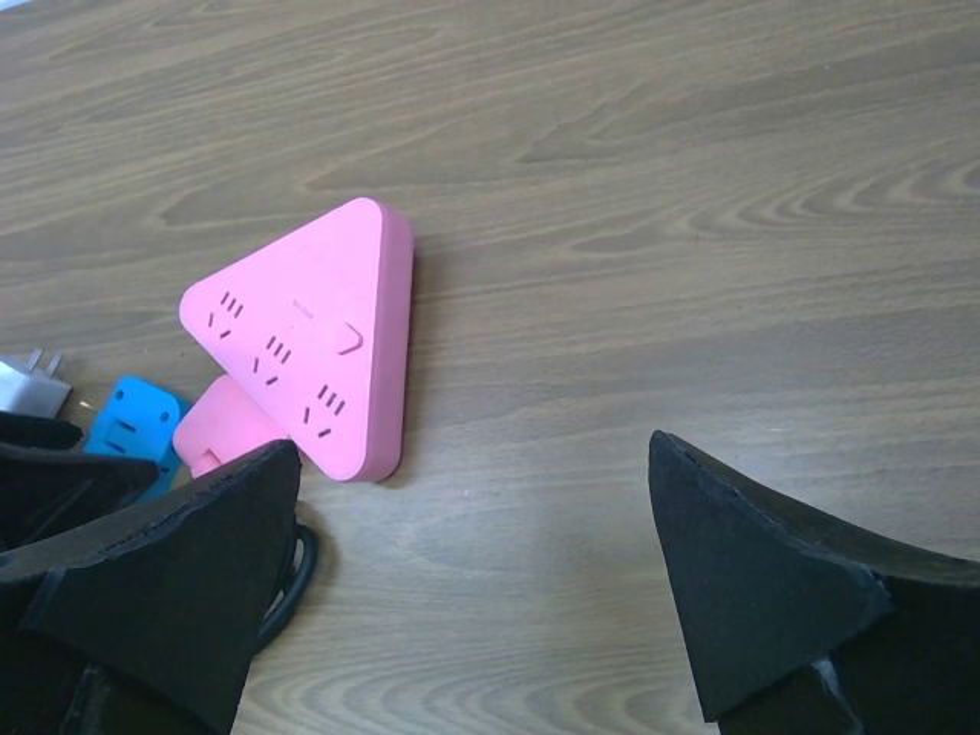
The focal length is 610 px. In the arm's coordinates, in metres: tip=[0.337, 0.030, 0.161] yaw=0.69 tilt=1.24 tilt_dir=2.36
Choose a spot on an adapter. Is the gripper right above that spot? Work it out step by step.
Adapter: at (32, 391)
Where the gripper would land: (568, 515)
Error right in the image ≈ -0.303 m
Error up in the image ≈ 0.079 m
Image right, in the arm's axes = (cos(yaw), sin(yaw)) = (cos(0.69), sin(0.69)) = (0.771, 0.637)
Image up, in the arm's axes = (-sin(yaw), cos(yaw)) = (-0.637, 0.771)
Move = error right × image right + error up × image up = -0.303 × (0.771, 0.637) + 0.079 × (-0.637, 0.771) = (-0.284, -0.132) m
Target = tip + move = (0.337, 0.030) + (-0.284, -0.132) = (0.053, -0.102) m
Length of the move = √((-0.284)² + (-0.132)²) = 0.313 m
Lined up (within 0.02 m)? 0.313 ≥ 0.02, so no
